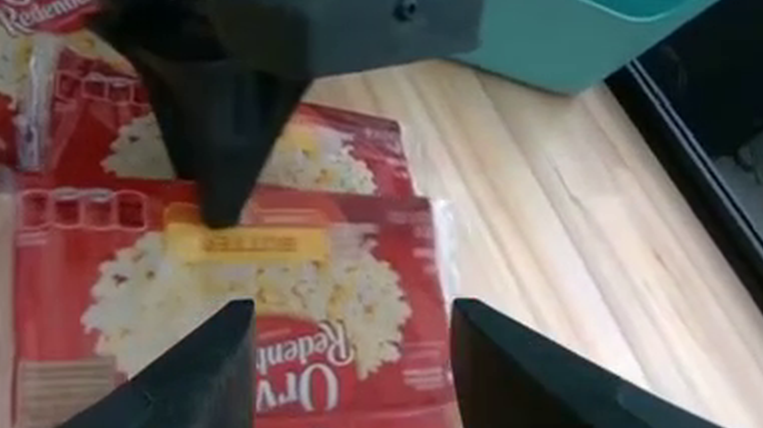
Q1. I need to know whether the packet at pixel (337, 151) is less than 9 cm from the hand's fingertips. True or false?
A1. false

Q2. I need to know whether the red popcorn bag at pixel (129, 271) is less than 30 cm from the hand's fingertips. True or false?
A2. true

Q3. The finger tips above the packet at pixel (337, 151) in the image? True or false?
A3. false

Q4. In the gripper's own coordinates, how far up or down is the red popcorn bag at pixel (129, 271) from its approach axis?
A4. 3.5 cm down

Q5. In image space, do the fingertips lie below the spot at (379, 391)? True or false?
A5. false

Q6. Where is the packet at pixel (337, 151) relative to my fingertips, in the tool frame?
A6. 0.5 cm right, 2.2 cm down, 18.6 cm forward

